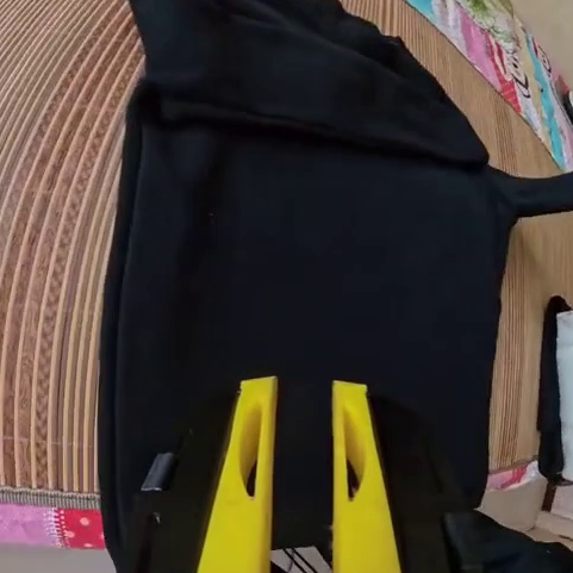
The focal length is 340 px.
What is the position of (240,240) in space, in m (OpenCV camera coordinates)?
(-0.044, -0.045, 0.323)

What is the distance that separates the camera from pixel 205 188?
0.32m

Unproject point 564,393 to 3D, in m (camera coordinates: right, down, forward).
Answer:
(0.593, 0.184, 0.537)

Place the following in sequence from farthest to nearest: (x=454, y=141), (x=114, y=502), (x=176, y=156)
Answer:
(x=454, y=141)
(x=176, y=156)
(x=114, y=502)

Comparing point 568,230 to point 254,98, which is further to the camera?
point 568,230

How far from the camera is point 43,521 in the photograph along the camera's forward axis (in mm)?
210

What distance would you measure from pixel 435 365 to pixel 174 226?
0.35 m

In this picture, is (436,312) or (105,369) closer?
(105,369)

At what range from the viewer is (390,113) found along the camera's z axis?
44.4 cm

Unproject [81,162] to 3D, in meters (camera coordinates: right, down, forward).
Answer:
(-0.193, -0.131, 0.291)

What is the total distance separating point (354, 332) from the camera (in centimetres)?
35.7

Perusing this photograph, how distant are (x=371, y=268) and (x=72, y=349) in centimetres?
31.5

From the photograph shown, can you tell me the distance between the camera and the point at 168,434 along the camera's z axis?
254mm

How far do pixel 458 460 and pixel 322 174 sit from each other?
0.42 meters

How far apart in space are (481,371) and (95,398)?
0.51 meters

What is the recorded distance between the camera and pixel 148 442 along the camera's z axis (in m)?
0.25

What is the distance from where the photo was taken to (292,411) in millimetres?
303

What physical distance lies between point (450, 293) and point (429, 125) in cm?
26.7

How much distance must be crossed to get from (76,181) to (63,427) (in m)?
0.22

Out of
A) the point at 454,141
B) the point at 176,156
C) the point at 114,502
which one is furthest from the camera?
the point at 454,141

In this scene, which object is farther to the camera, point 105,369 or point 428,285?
point 428,285

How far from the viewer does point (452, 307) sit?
43.5 cm

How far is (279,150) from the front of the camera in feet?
1.18
